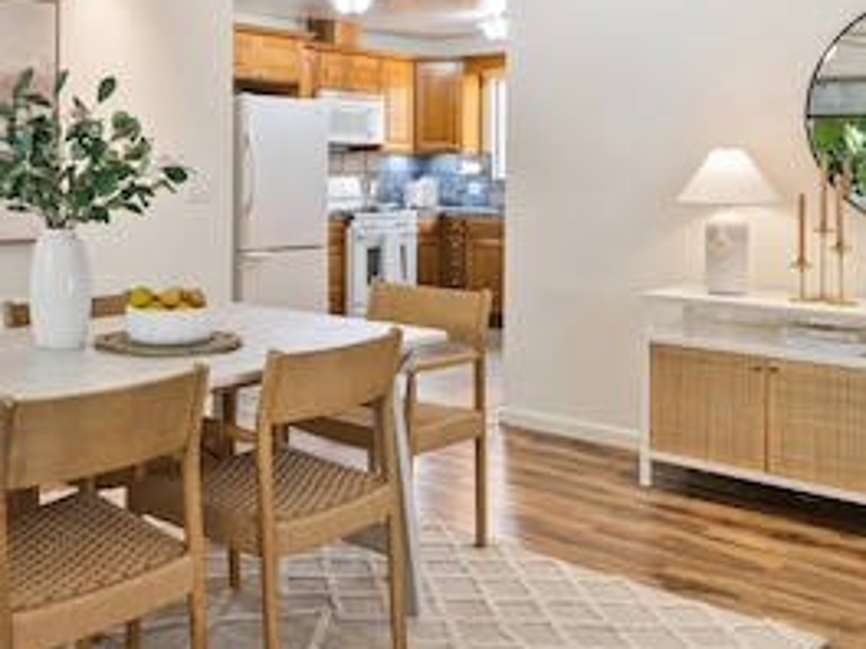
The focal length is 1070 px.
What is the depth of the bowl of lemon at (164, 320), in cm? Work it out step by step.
Endpoints: (125, 316), (211, 316)
Actual size ≈ 21.4 cm
Apparent size = 211 - 125 = 86 px
Depth = focal length * actual size / apparent size = 1070 * 21.4 / 86 = 266.3 cm
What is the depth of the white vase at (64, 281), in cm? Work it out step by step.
Endpoints: (59, 228), (59, 350)
Actual size ≈ 30.7 cm
Apparent size = 350 - 228 = 122 px
Depth = focal length * actual size / apparent size = 1070 * 30.7 / 122 = 269.3 cm
